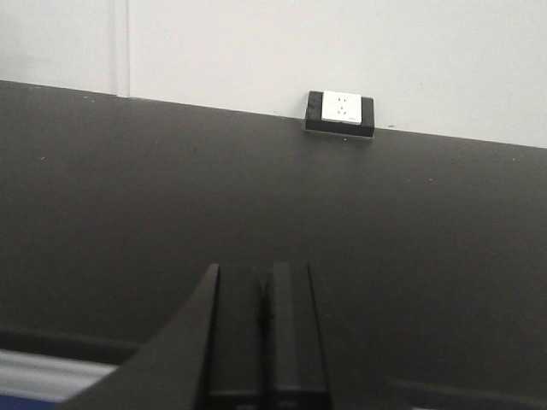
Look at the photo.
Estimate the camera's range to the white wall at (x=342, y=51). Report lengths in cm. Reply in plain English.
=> The z-distance from the camera to the white wall at (x=342, y=51) is 92.8cm.
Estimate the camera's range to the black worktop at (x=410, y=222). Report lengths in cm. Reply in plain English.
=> The z-distance from the camera to the black worktop at (x=410, y=222) is 56.1cm.
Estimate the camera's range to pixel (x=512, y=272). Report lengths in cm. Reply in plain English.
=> The z-distance from the camera to pixel (x=512, y=272) is 47.5cm.
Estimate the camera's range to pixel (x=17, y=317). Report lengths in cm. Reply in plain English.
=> The z-distance from the camera to pixel (x=17, y=317) is 33.7cm.
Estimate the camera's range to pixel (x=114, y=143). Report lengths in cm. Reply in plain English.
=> The z-distance from the camera to pixel (x=114, y=143) is 70.9cm.
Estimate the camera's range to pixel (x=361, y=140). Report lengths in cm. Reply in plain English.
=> The z-distance from the camera to pixel (x=361, y=140) is 87.7cm.
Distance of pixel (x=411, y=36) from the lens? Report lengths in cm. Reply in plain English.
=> Pixel (x=411, y=36) is at a depth of 90.4cm.
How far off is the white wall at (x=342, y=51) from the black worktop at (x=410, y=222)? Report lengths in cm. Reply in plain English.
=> distance from the black worktop at (x=410, y=222) to the white wall at (x=342, y=51) is roughly 50.3cm
